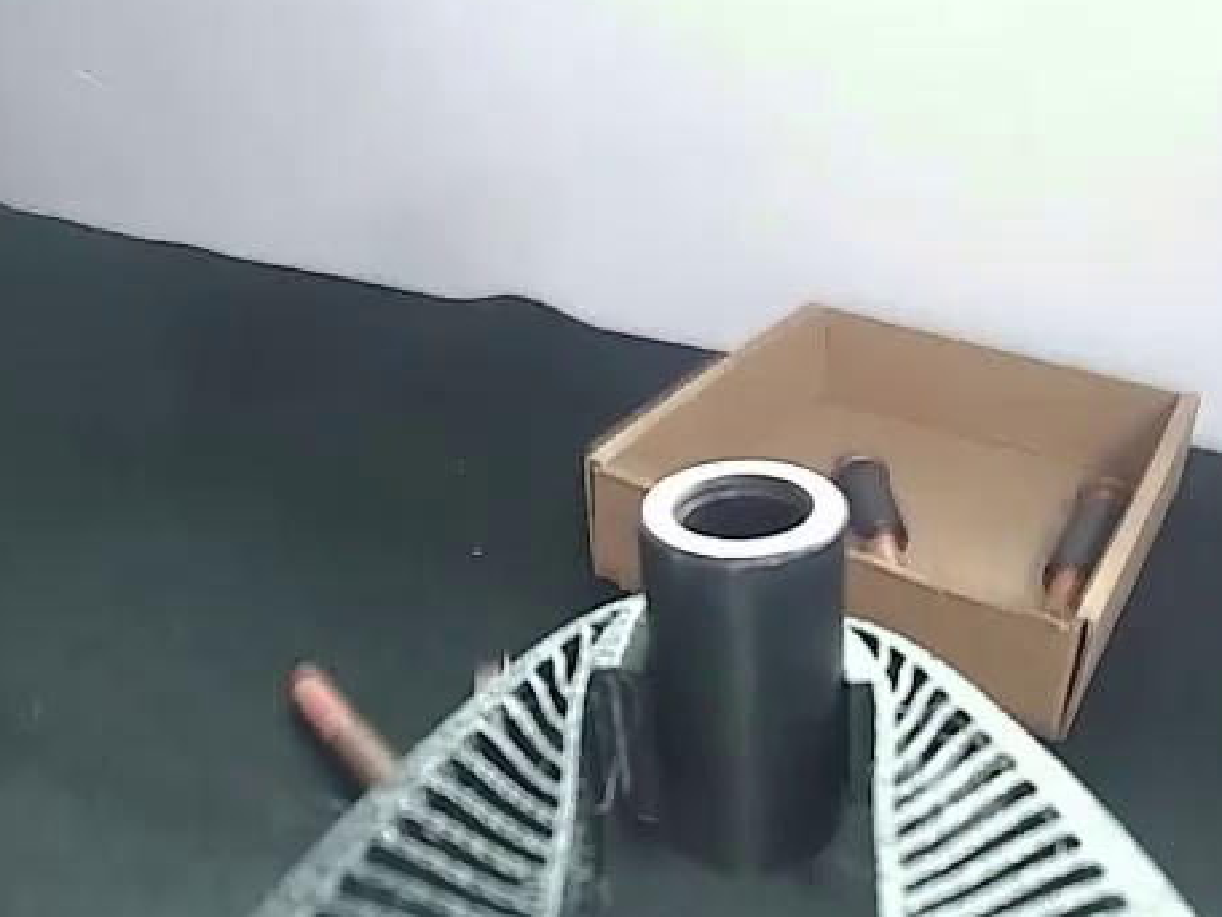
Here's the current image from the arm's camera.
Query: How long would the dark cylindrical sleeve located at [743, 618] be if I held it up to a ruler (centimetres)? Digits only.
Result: 4.2
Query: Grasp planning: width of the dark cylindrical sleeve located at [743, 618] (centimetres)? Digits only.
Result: 2.0
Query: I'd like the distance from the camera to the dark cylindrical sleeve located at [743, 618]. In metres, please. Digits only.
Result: 0.113
